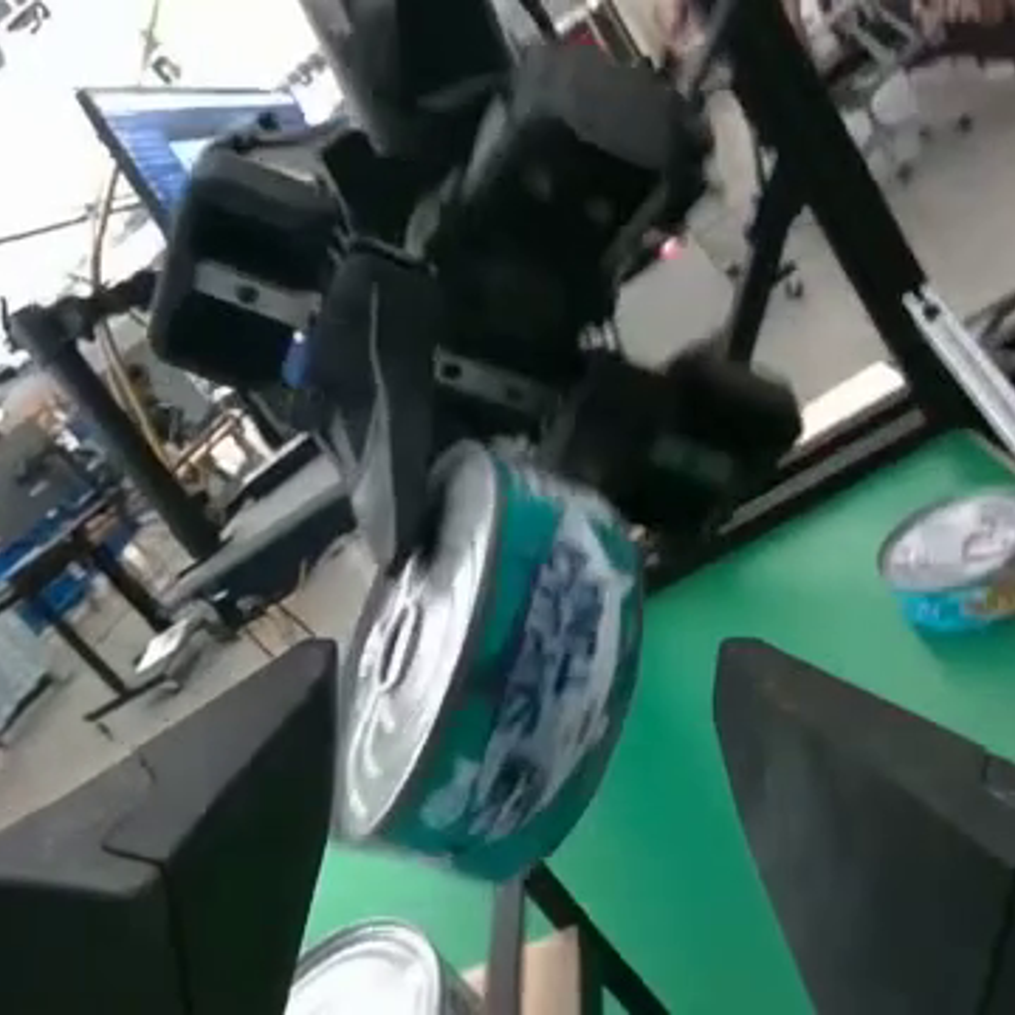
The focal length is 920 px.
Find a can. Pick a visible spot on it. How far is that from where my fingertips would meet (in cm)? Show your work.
Where the fingertips would meet: at (532, 675), depth ≈ 11.0 cm
Can: at (483, 678), depth ≈ 15.2 cm
Forward = object depth - fingertip depth = 15.2 - 11.0 = 4.2 cm
Right of the fingertips ≈ -0.4 cm
Down from the fingertips ≈ 0.8 cm
Total distance = √(forward² + right² + down²) = √(4.2² + (-0.4)² + 0.8²) = 4.3 cm
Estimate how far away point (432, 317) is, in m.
0.235
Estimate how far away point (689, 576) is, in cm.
70.8
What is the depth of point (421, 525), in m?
0.204
